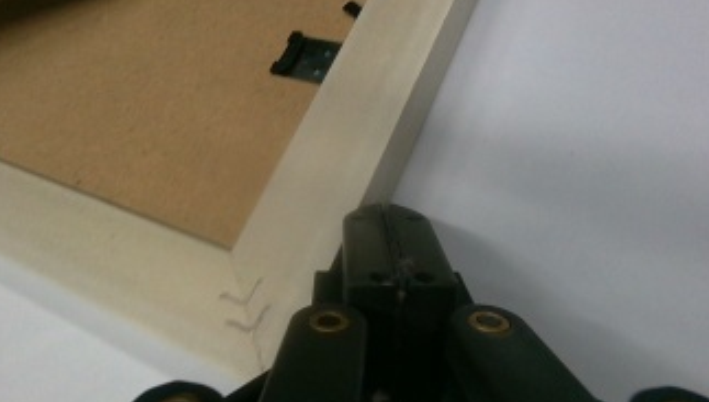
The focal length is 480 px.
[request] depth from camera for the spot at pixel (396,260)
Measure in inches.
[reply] 3.3
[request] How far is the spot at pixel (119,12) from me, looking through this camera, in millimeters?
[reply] 226
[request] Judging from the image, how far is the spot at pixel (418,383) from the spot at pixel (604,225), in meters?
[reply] 0.079
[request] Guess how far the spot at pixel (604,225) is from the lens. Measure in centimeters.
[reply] 12.9
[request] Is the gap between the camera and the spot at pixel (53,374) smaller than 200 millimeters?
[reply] yes
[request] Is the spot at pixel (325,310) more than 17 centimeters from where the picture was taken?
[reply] no
